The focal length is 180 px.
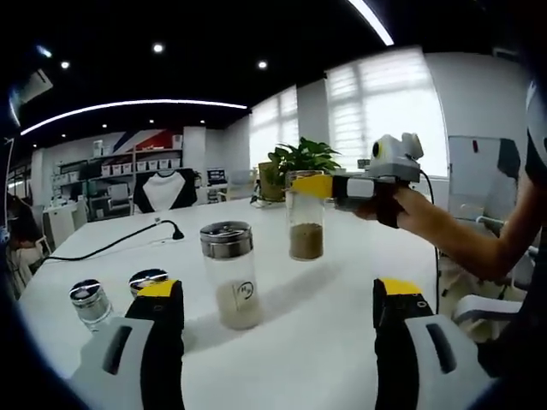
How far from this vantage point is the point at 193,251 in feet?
1.343

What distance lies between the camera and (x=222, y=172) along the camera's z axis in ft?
11.020

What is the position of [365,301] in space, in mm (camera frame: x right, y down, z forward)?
(131, 140, 206)

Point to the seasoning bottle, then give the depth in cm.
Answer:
(305, 223), 23.3 cm

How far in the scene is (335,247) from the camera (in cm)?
41.0

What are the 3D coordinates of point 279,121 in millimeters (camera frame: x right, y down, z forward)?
(115, -1723, 3459)

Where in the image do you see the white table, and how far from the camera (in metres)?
[308, 341], 0.153 metres

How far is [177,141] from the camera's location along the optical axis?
14.505ft

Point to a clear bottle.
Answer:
(231, 275)

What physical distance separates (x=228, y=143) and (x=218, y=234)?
563.5 cm

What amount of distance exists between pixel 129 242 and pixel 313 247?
55.1cm

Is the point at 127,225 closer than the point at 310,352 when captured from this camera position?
No

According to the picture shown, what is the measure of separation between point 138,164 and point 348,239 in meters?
5.181

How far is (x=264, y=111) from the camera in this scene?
377.2 centimetres

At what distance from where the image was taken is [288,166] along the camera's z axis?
0.926 meters

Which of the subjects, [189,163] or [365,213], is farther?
[189,163]

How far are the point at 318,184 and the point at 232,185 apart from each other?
7.707 ft

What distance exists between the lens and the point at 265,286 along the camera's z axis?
27.2 cm

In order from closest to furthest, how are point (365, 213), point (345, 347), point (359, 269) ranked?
point (345, 347) < point (365, 213) < point (359, 269)

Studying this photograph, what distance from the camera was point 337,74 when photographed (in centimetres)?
218.3
